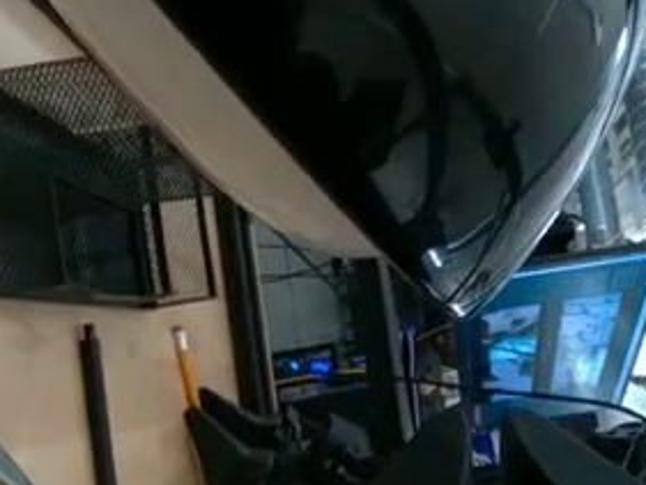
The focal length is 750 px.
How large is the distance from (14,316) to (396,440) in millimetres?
949

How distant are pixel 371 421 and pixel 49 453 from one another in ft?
3.094

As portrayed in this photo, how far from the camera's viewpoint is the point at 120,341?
1.616 ft

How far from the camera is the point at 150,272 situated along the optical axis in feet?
1.493

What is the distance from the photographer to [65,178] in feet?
1.347

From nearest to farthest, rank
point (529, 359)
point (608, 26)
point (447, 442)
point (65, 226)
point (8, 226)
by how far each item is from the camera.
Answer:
point (447, 442)
point (608, 26)
point (8, 226)
point (65, 226)
point (529, 359)

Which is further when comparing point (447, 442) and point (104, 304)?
point (104, 304)

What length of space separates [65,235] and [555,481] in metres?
0.391

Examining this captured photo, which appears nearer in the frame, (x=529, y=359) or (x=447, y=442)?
(x=447, y=442)

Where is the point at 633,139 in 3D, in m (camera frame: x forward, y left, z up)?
(4.981, -2.137, 0.715)

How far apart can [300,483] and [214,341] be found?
0.165m

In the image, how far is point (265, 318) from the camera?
83.7cm

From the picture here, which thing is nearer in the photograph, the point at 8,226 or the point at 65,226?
the point at 8,226

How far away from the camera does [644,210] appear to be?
4.786 meters

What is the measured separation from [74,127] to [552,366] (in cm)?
144.2

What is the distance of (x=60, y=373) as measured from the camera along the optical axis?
40.6cm

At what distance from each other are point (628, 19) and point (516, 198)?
32 mm

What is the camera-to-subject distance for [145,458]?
49.4 cm

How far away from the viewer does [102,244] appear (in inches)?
17.66

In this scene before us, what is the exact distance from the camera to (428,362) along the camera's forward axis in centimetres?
147.9

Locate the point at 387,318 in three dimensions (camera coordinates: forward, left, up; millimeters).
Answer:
(1376, -122, -142)

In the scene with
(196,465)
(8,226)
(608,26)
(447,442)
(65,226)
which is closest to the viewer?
(447,442)

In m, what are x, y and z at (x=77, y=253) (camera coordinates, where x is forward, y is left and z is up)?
(0.442, 0.138, -0.008)
